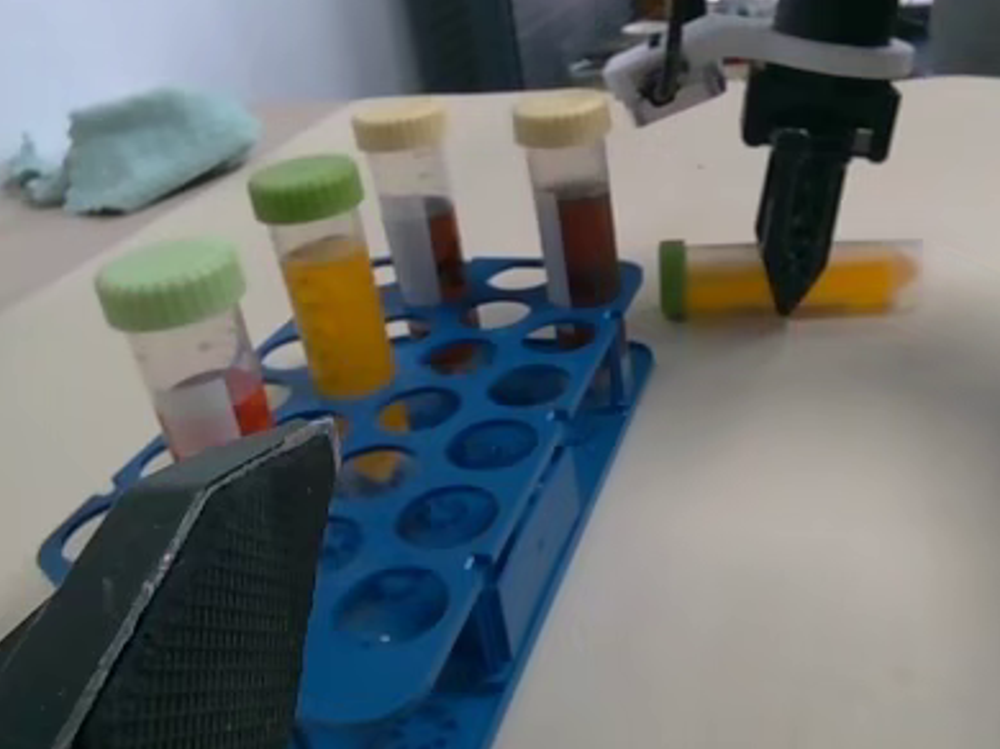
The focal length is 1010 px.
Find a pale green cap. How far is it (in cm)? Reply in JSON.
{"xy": [170, 286], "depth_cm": 23.9}
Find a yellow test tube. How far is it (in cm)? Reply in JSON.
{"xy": [706, 280], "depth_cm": 44.3}
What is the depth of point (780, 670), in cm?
26.6
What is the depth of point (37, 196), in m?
0.721
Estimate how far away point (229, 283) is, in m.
0.251
